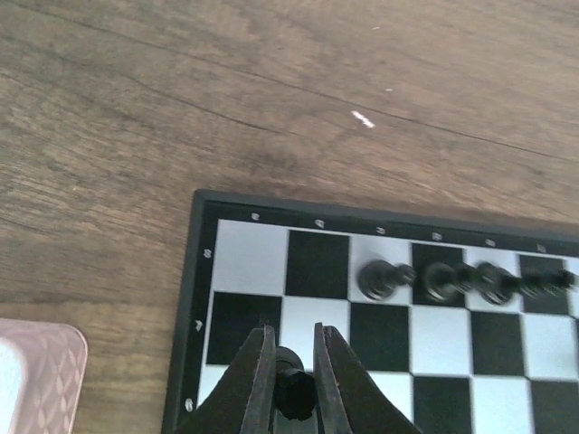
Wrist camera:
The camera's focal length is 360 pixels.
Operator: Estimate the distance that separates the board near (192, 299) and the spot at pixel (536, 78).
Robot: Close to 27.2 cm.
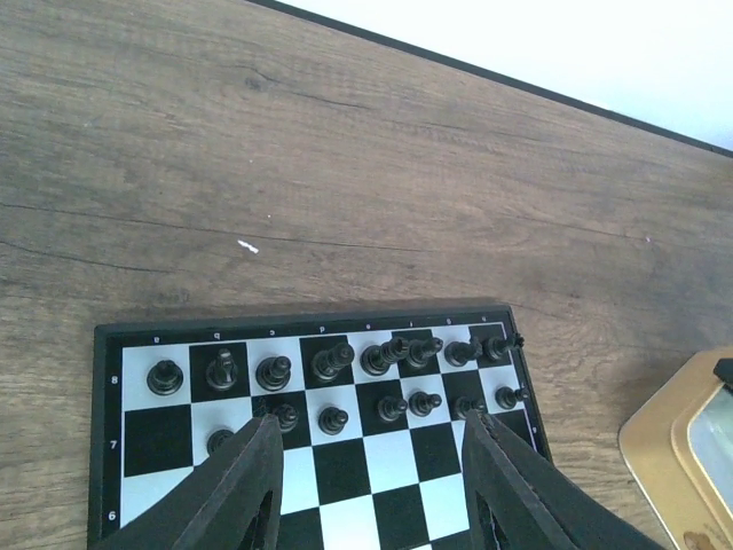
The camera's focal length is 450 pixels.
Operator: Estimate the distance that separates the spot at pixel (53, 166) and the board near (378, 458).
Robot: Close to 26.6 cm.
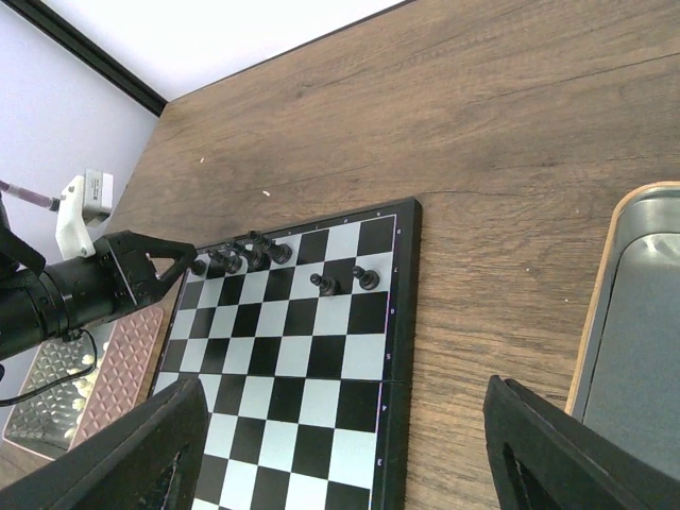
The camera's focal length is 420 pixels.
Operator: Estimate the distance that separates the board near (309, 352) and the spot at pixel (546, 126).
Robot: Close to 24.3 cm.
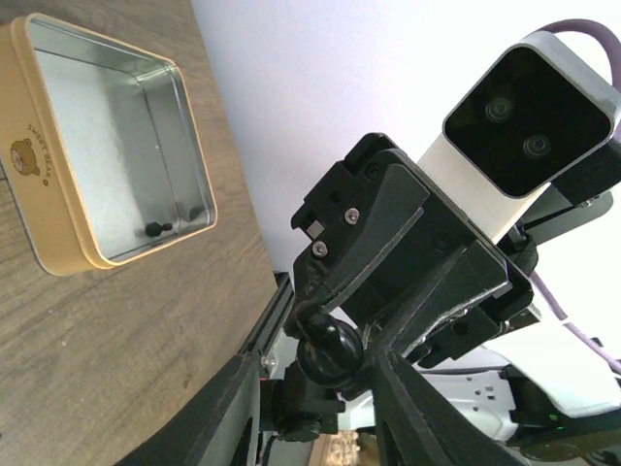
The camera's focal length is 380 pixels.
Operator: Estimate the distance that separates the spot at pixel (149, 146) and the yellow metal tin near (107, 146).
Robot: Close to 6.4 cm.
